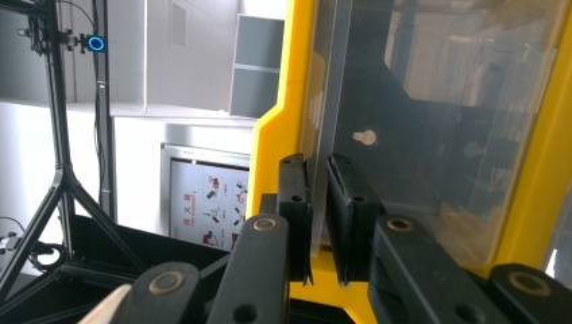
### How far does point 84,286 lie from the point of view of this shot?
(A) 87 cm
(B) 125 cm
B

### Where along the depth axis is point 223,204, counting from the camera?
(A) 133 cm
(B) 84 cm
A

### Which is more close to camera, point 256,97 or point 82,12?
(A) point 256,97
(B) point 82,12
B

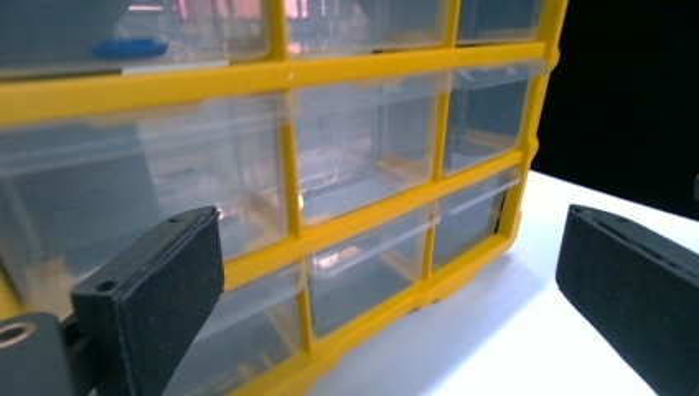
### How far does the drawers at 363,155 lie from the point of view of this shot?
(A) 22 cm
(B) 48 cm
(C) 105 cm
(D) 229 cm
A

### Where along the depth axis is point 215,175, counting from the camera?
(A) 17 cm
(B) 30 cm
A

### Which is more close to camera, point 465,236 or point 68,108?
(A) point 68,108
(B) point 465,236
A

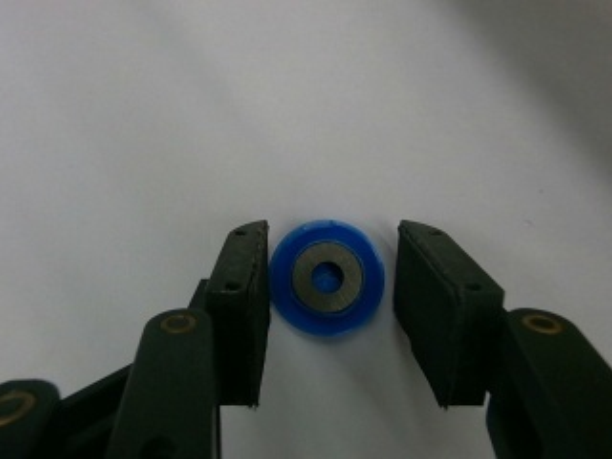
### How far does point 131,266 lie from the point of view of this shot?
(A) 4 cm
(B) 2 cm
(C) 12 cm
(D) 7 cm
C

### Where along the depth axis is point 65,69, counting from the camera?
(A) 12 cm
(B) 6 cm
A

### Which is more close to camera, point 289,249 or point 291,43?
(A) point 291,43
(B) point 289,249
B

